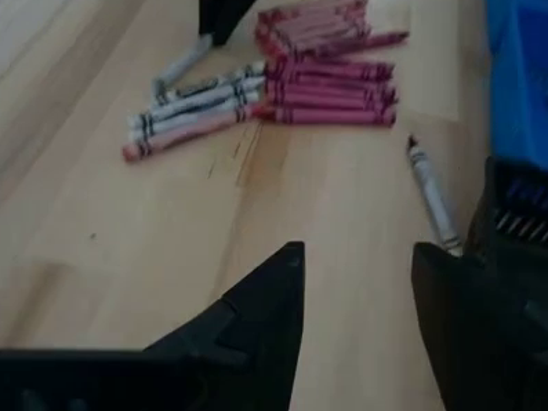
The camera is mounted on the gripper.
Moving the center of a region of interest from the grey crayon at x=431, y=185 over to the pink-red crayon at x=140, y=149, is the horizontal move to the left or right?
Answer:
Left
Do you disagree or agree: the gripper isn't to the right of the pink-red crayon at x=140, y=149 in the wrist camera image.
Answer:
Disagree
